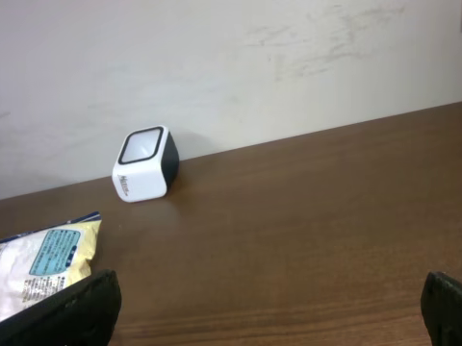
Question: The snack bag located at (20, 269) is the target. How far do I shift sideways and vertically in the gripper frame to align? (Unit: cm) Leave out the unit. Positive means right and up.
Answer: [-26.4, -15.8]

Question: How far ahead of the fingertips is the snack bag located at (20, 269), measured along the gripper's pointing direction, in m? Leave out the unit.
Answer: 0.180

